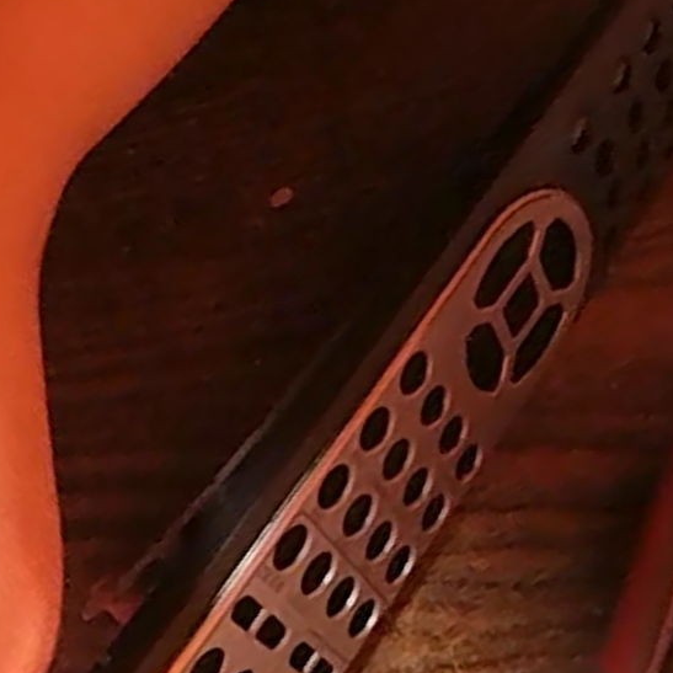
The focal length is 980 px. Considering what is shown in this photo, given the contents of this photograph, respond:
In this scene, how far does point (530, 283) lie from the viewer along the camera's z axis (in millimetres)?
171

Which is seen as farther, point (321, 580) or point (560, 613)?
point (560, 613)

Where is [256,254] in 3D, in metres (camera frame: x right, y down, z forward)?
(-0.016, -0.017, 0.196)

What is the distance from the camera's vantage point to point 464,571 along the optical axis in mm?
181

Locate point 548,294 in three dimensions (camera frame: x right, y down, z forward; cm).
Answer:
(3.7, -0.8, 17.5)

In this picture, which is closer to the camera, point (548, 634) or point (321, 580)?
point (321, 580)

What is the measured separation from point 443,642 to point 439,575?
11 mm

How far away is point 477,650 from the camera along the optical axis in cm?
17.7

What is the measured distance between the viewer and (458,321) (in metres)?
0.16

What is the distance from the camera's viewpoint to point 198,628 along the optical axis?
0.14 meters

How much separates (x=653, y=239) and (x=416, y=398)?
7.2 cm

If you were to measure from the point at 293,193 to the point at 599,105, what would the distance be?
0.06 m

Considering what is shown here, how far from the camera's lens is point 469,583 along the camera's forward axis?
18.0 centimetres

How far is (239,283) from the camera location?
19.5 cm

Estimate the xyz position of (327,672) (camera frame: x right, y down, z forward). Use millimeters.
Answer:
(-1, 54, 164)

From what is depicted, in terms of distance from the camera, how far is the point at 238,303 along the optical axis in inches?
7.64

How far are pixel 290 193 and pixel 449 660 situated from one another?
93 millimetres

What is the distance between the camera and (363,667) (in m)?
0.18

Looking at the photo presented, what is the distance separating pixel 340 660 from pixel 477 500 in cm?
4.0
